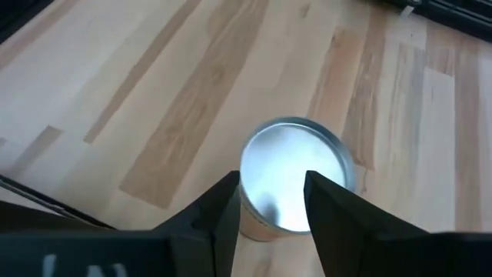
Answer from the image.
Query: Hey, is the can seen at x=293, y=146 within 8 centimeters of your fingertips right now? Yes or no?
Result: Yes
